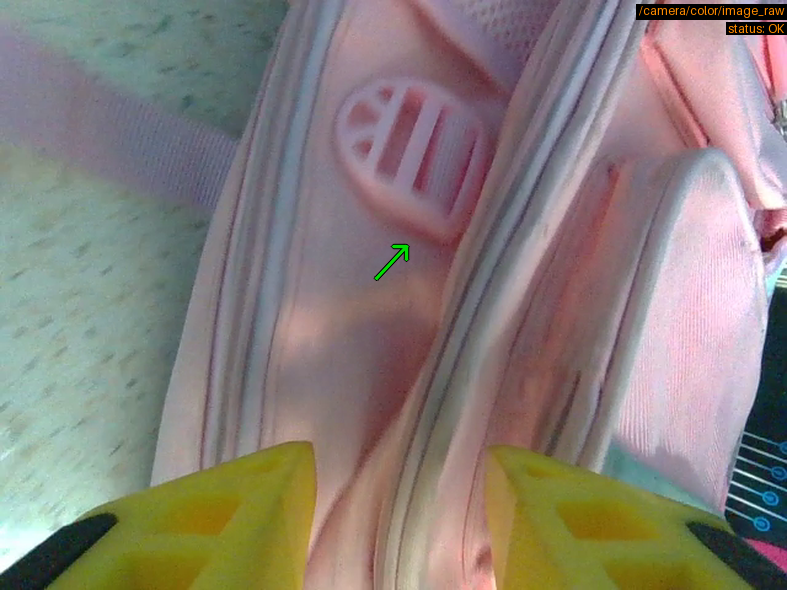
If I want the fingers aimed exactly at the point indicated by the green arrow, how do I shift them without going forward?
right 0.1 centimetres / up 2.3 centimetres
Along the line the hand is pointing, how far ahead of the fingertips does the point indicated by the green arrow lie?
~6.0 centimetres
